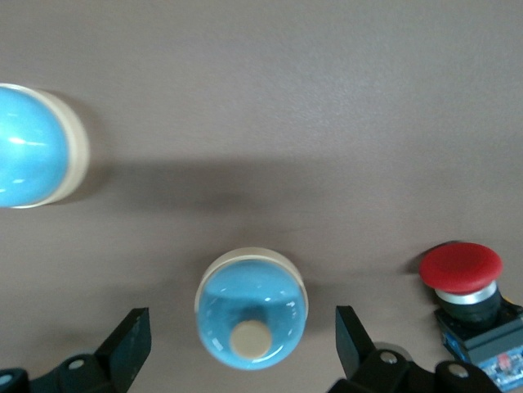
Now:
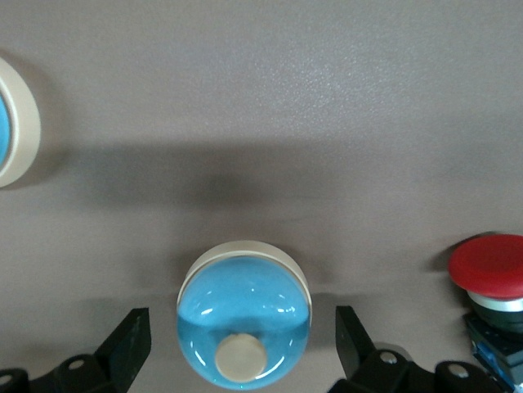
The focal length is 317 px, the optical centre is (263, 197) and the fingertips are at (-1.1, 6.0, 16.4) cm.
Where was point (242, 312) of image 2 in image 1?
[251, 304]
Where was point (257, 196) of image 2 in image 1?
[263, 211]
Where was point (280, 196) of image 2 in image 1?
[282, 210]
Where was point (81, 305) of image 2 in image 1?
[109, 298]
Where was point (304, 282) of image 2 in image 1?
[301, 281]
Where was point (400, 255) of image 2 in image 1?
[381, 259]
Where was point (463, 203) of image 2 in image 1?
[431, 217]
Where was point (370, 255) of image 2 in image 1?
[356, 260]
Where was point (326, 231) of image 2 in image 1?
[319, 239]
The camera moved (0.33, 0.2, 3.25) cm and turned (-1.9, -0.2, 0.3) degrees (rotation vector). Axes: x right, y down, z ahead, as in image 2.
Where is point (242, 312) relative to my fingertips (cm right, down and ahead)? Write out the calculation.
Same point in image 1: (251, 304)
Lens distortion: small
Without the rotation = (251, 304) rotated by (1.9, 0.2, -0.3) degrees = (253, 292)
Parallax in y = 292 - 312 = -20 px
Pixels from centre = 292 - 197 = 95 px
Depth = (focal length * move down - pixels from centre * move ahead) / parallax = (317 * 0.2 - 95 * 3.25) / (-20) = (63.4 - 308.75) / (-20) = -245.35 / (-20) = 12.3 cm
Right of the camera = (x - centre x) * depth / focal length = (242 - 263) * 12.3 / 317 = -0.8 cm
Down from the camera = (y - centre y) * depth / focal length = (312 - 197) * 12.3 / 317 = 4.5 cm
Offset = (right, down, depth) - fingertips = (-0.8, 4.5, 12.3) - (-1.1, 6.0, 16.4) = (0.3, -1.5, -4.1) cm
Between the fingers? no
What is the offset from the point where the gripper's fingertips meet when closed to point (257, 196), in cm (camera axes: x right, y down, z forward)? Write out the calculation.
Same point in image 1: (263, 211)
Lens distortion: small
Without the rotation = (263, 211) rotated by (1.9, 0.2, -0.3) degrees = (264, 200)
Parallax in x = 264 - 257 = 7 px, too small to triangulate
Depth by eye: about 14.6 cm
Right of the camera = (x - centre x) * depth / focal length = (257 - 263) * 14.6 / 317 = -0.3 cm
Down from the camera = (y - centre y) * depth / focal length = (196 - 197) * 14.6 / 317 = 0.0 cm
Offset = (right, down, depth) - fingertips = (-0.3, 0.0, 14.6) - (-1.1, 6.0, 16.4) = (0.8, -6.0, -1.8) cm
Between the fingers? no
